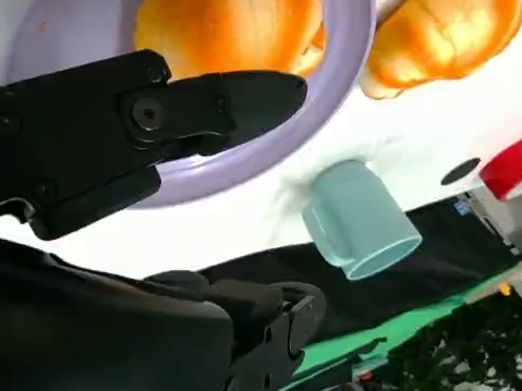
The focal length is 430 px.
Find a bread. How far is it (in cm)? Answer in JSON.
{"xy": [226, 12], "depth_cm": 16.8}
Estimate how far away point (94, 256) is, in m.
0.382
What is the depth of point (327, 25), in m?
0.238
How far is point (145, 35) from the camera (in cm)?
17.9
